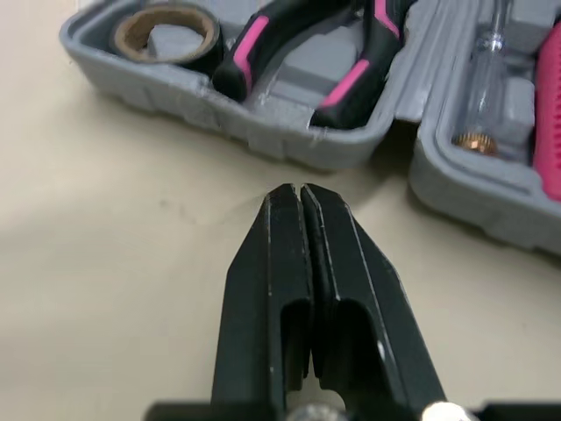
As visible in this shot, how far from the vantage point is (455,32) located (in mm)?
128

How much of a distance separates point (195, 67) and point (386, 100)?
0.065 meters

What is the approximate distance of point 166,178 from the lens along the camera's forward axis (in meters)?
0.114

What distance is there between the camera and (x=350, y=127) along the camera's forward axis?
0.104 metres

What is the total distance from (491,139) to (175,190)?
10.2cm

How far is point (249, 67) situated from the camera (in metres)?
0.116

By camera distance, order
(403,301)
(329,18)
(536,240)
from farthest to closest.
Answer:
1. (329,18)
2. (536,240)
3. (403,301)

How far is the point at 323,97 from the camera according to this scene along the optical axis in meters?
0.120

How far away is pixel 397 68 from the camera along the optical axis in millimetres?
114

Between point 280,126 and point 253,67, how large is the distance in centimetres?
3.2

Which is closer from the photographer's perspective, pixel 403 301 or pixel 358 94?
pixel 403 301

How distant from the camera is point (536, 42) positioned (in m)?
0.135

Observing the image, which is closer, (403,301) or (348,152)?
(403,301)

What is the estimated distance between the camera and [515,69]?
13.2cm

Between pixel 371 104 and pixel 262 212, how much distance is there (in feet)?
0.189

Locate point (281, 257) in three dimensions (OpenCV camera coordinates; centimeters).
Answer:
(0.0, 0.8, 6.2)

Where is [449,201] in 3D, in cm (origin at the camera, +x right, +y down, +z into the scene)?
(5.0, -0.3, 10.1)

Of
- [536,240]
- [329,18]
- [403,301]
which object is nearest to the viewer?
[403,301]

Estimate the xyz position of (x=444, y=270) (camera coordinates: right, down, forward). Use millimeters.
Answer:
(46, 17, 95)

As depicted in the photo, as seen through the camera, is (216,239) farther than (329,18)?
No

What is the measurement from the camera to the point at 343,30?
0.455ft

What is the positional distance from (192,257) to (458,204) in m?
0.079

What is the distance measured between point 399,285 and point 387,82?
3.02 inches
